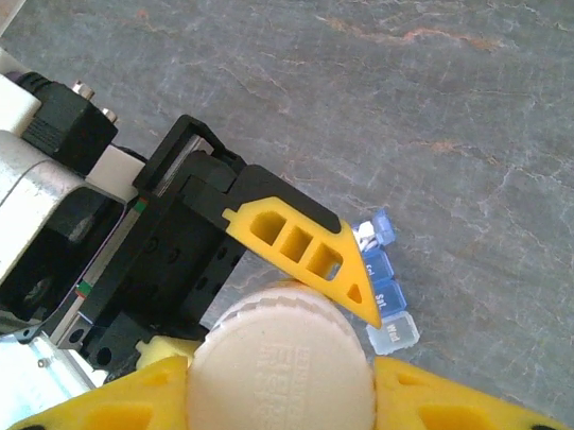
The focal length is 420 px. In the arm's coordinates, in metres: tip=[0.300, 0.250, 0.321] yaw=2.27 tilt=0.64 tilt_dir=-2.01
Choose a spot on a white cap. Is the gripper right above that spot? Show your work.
White cap: at (281, 381)
Going straight down, the gripper lands at: (287, 379)
Error right in the image ≈ 0.003 m
Error up in the image ≈ 0.002 m
Image right, in the arm's axes = (cos(yaw), sin(yaw)) = (cos(2.27), sin(2.27)) = (-0.644, 0.765)
Image up, in the arm's axes = (-sin(yaw), cos(yaw)) = (-0.765, -0.644)
Move = error right * image right + error up * image up = 0.003 * (-0.644, 0.765) + 0.002 * (-0.765, -0.644) = (-0.003, 0.001) m
New position = tip + move = (0.300, 0.250) + (-0.003, 0.001) = (0.297, 0.251) m
Length of the move = sqrt((-0.003)^2 + 0.001^2) = 0.003 m
Lined up (within 0.02 m)? 0.003 < 0.02, so yes
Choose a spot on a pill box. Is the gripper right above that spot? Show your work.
Pill box: at (385, 291)
Going straight down, the gripper lands at: (287, 379)
Error right in the image ≈ 0.002 m
Error up in the image ≈ 0.007 m
Image right, in the arm's axes = (cos(yaw), sin(yaw)) = (cos(2.27), sin(2.27)) = (-0.644, 0.765)
Image up, in the arm's axes = (-sin(yaw), cos(yaw)) = (-0.765, -0.644)
Move = error right * image right + error up * image up = 0.002 * (-0.644, 0.765) + 0.007 * (-0.765, -0.644) = (-0.007, -0.003) m
New position = tip + move = (0.300, 0.250) + (-0.007, -0.003) = (0.293, 0.247) m
Length of the move = sqrt((-0.007)^2 + (-0.003)^2) = 0.008 m
Lined up (within 0.02 m)? 0.008 < 0.02, so yes
